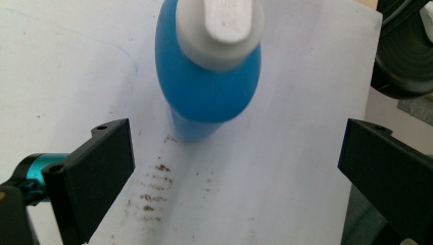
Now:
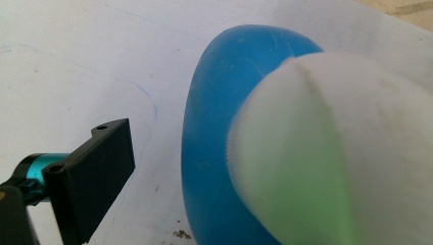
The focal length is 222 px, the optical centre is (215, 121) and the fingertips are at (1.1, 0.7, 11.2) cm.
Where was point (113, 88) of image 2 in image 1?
[98, 49]
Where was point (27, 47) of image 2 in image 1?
[13, 11]
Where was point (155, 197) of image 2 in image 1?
[139, 139]
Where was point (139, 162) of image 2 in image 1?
[124, 111]
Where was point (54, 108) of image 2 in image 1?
[45, 66]
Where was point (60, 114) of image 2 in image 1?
[51, 71]
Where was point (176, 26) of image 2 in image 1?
out of view
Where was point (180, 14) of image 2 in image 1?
out of view
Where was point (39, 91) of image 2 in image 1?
[29, 51]
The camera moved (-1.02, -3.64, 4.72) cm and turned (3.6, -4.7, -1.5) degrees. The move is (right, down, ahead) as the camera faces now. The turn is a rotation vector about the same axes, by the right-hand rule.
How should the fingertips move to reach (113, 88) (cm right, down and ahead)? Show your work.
Same point in image 1: (98, 49)
Lens distortion: small
With the camera's turn undone = (98, 49) rotated by (-3.6, 4.7, 1.5) degrees = (124, 64)
Parallax in y = 64 - 88 = -24 px
Pixels from centre = 64 - 121 = -57 px
Depth = (focal length * move down - pixels from centre * move ahead) / parallax = (222 * (-3.64) - (-57) * 4.72) / (-24) = (-808.08 - (-269.04)) / (-24) = -539.04 / (-24) = 22.5 cm
Right of the camera = (x - centre x) * depth / focal length = (113 - 215) * 22.5 / 222 = -10.3 cm
Down from the camera = (y - centre y) * depth / focal length = (88 - 121) * 22.5 / 222 = -3.3 cm
Offset = (right, down, depth) - fingertips = (-10.3, -3.3, 22.5) - (1.1, 0.7, 11.2) = (-11.4, -4.0, 11.3) cm
Would the fingertips close on that exact spot? no
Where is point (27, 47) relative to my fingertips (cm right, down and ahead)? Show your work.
Same point in image 1: (13, 11)
Lens distortion: small
With the camera's turn undone = (13, 11) rotated by (-3.6, 4.7, 1.5) degrees = (51, 30)
Parallax in x = 51 - 27 = 24 px
Pixels from centre = 51 - 215 = -164 px
Depth = (focal length * move right - pixels from centre * move ahead) / parallax = (222 * (-1.02) - (-164) * 4.72) / 24 = (-226.44 - (-774.08)) / 24 = 547.64 / 24 = 22.8 cm
Right of the camera ~ -19.6 cm
Down from the camera ~ -7.7 cm
Offset = (right, down, depth) - fingertips = (-19.6, -7.7, 22.8) - (1.1, 0.7, 11.2) = (-20.7, -8.4, 11.6) cm
Would the fingertips close on that exact spot? no
